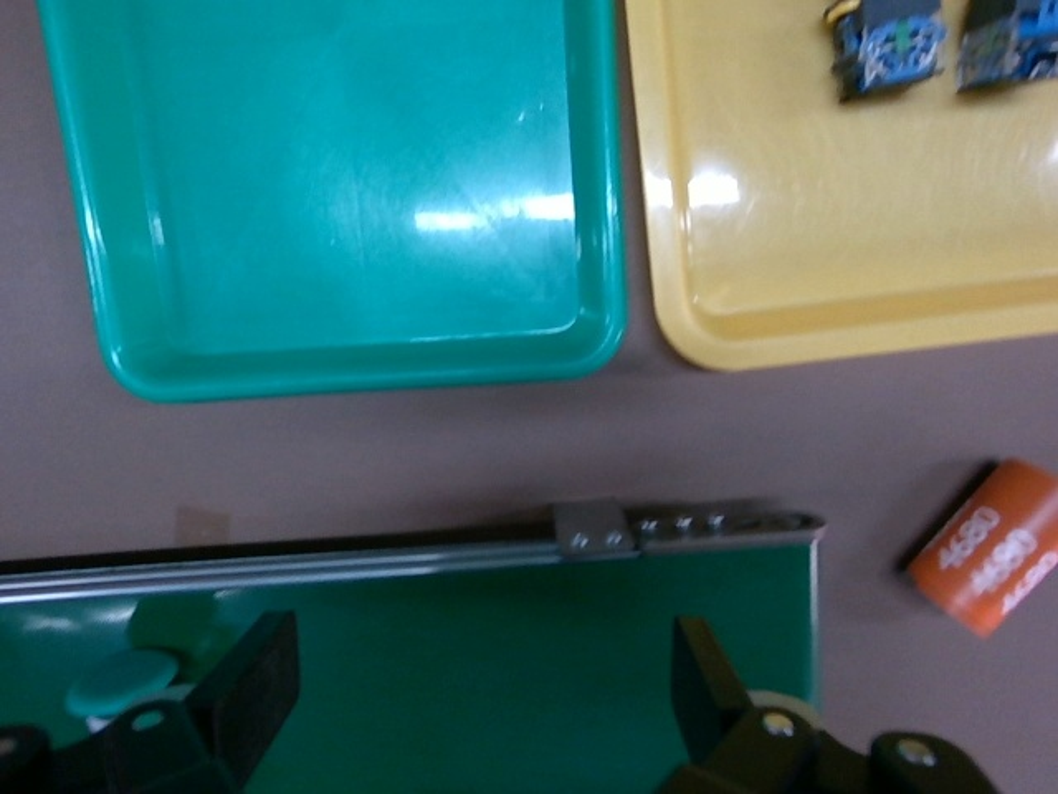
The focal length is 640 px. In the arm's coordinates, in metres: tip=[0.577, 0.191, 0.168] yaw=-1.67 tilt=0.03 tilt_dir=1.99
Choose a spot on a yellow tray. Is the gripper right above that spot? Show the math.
Yellow tray: at (820, 227)
Spot straight below the gripper: (519, 470)
Error right in the picture ~ 0.150 m
Error up in the picture ~ 0.121 m
Picture right, in the arm's axes = (cos(yaw), sin(yaw)) = (cos(-1.67), sin(-1.67)) = (-0.099, -0.995)
Picture up, in the arm's axes = (-sin(yaw), cos(yaw)) = (0.995, -0.099)
Move = error right * picture right + error up * picture up = 0.150 * (-0.099, -0.995) + 0.121 * (0.995, -0.099) = (0.106, -0.161) m
Target = tip + move = (0.577, 0.191) + (0.106, -0.161) = (0.683, 0.030) m
Distance to move = sqrt(0.106**2 + (-0.161)**2) = 0.193 m
Lined up (within 0.02 m)? 0.193 >= 0.02, so no
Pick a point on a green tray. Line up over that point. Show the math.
Green tray: at (336, 194)
Spot straight below the gripper: (519, 470)
Error right in the picture ~ -0.087 m
Error up in the picture ~ 0.141 m
Picture right, in the arm's axes = (cos(yaw), sin(yaw)) = (cos(-1.67), sin(-1.67)) = (-0.099, -0.995)
Picture up, in the arm's axes = (-sin(yaw), cos(yaw)) = (0.995, -0.099)
Move = error right * picture right + error up * picture up = -0.087 * (-0.099, -0.995) + 0.141 * (0.995, -0.099) = (0.149, 0.073) m
Target = tip + move = (0.577, 0.191) + (0.149, 0.073) = (0.726, 0.264) m
Distance to move = sqrt(0.149**2 + 0.073**2) = 0.166 m
Lined up to begin with (within 0.02 m)? 0.166 >= 0.02, so no
